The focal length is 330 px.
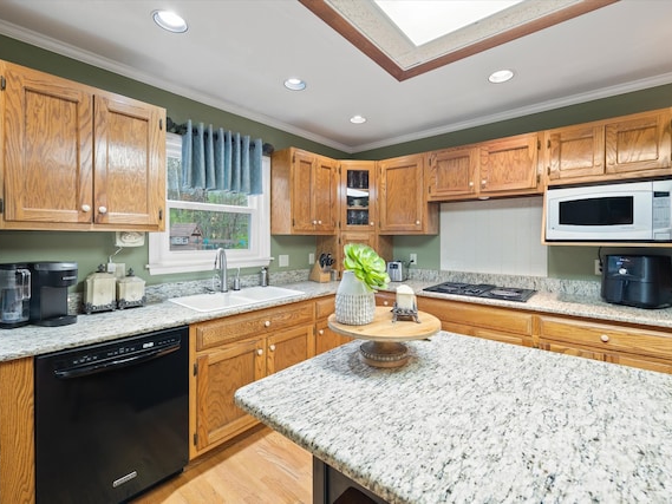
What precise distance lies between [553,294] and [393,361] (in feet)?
7.05

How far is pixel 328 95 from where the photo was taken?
99.2 inches

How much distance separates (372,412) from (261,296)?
2049 mm

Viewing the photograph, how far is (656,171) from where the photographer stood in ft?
6.60

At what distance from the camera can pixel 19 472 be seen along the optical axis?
53.2 inches

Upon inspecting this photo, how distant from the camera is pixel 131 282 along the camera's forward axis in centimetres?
205

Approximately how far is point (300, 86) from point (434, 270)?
6.99 feet

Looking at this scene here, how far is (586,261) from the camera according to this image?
99.0 inches

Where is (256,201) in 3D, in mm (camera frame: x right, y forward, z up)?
(-723, 3003, 466)

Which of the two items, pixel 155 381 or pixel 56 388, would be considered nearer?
pixel 56 388

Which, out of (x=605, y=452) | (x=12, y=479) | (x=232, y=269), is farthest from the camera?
(x=232, y=269)

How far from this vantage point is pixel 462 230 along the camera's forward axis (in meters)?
3.16

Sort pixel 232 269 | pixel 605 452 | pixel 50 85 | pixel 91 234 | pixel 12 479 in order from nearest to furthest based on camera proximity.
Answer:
pixel 605 452 → pixel 12 479 → pixel 50 85 → pixel 91 234 → pixel 232 269

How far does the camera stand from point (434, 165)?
9.75 feet

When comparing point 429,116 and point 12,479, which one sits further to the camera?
point 429,116

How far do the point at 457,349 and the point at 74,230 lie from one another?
2.05 metres

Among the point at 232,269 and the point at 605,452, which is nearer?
the point at 605,452

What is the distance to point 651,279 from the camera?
6.51 feet

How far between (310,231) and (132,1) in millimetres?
1963

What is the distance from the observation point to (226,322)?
205cm

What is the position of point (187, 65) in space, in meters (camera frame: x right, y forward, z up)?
(-0.95, 2.11, 1.19)

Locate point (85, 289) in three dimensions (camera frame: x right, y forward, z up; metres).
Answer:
(-1.47, 1.95, -0.22)

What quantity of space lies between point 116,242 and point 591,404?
247cm
